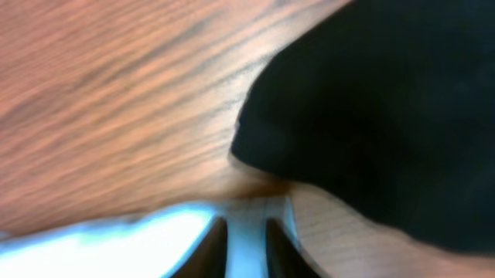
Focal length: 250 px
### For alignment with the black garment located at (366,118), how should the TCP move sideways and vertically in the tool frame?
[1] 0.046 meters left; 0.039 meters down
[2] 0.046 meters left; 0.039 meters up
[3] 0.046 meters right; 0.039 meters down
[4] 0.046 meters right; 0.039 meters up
[4]

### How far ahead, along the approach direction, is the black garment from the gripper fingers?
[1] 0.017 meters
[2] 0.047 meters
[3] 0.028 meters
[1]

